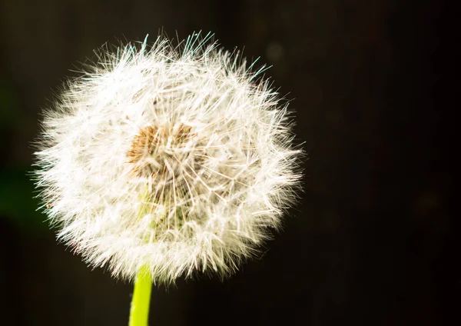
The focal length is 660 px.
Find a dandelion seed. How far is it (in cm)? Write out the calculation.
Position in the image: (167, 161)
Endpoints: (38, 180), (291, 141)
Size in pixels = √((291 − 38)² + (180 − 141)²) = 256 px
Physical size ≈ 4.3 cm
Distance from the camera = focal length × physical size / size in pixels = 660 × 4.3 / 256 = 11.1 cm
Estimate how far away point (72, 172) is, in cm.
11.3
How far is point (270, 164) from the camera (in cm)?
11.2
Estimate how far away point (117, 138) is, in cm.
11.1
